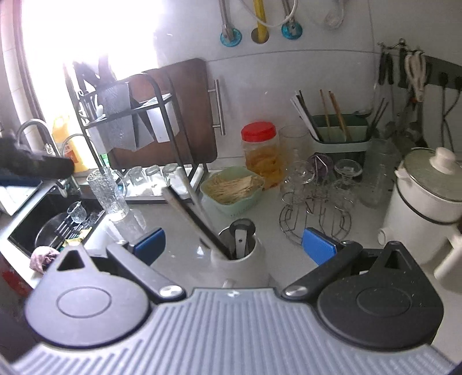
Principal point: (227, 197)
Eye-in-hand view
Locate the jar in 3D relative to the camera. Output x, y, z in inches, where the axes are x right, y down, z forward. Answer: (2.8, -2.7, 21.6)
